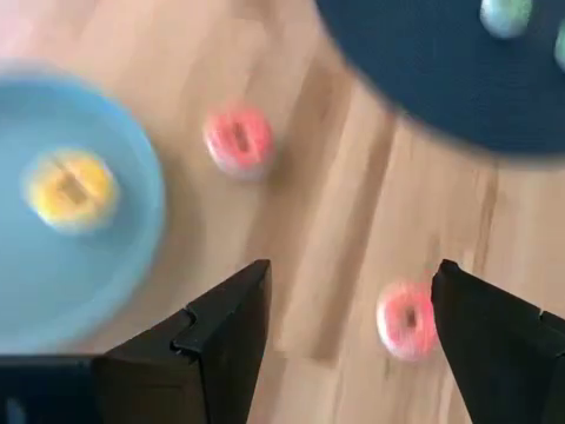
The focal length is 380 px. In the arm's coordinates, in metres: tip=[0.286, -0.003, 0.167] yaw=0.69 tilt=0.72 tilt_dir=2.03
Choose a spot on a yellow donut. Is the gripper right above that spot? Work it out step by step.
Yellow donut: at (73, 192)
Where the gripper would land: (290, 324)
Error right in the picture ≈ -0.145 m
Error up in the picture ≈ 0.078 m
Picture right, in the arm's axes = (cos(yaw), sin(yaw)) = (cos(0.69), sin(0.69)) = (0.771, 0.637)
Picture up, in the arm's axes = (-sin(yaw), cos(yaw)) = (-0.637, 0.771)
Move = error right × picture right + error up × picture up = -0.145 × (0.771, 0.637) + 0.078 × (-0.637, 0.771) = (-0.161, -0.032) m
Goal = tip + move = (0.286, -0.003) + (-0.161, -0.032) = (0.125, -0.035) m
Length of the move = √((-0.161)² + (-0.032)²) = 0.164 m
Lined up (within 0.02 m)? 0.164 ≥ 0.02, so no
